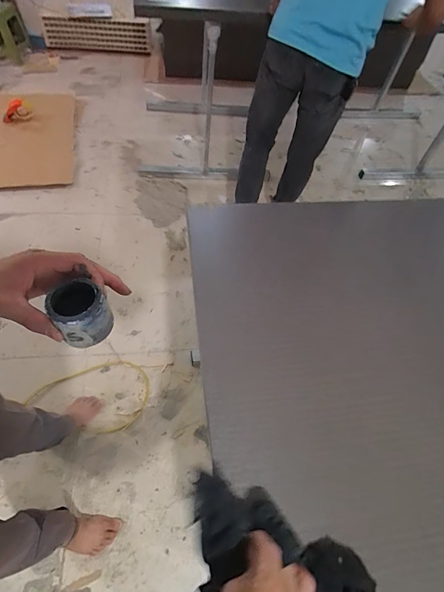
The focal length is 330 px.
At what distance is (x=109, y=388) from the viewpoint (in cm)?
129.5

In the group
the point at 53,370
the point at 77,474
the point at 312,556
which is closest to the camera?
the point at 312,556

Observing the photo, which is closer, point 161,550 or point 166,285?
point 161,550

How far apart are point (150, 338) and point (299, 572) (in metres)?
1.17

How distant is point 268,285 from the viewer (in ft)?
2.72

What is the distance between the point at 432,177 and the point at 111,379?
7.709ft

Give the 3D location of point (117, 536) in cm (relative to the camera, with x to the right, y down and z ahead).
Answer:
(-33.5, 77.3, 106.1)

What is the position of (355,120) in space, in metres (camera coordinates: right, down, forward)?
(0.989, -1.302, 2.452)

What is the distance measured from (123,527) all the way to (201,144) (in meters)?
2.03

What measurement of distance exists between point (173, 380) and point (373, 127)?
2373mm

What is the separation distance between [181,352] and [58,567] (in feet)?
2.54

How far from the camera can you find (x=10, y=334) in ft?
4.46

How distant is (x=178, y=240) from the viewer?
1.74m

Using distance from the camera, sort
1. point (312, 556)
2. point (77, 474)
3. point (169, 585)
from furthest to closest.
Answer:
point (77, 474)
point (169, 585)
point (312, 556)

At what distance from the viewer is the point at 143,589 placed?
99.4cm

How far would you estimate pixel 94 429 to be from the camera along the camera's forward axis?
1.21 meters

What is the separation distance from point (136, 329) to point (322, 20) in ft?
4.13

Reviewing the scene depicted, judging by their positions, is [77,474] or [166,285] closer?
[77,474]

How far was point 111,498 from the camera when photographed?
1109mm

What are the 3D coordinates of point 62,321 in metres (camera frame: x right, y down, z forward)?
(-0.151, 0.025, 0.315)

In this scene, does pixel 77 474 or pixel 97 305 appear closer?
pixel 97 305

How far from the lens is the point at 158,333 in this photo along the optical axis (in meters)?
1.45

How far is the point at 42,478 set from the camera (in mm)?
1117
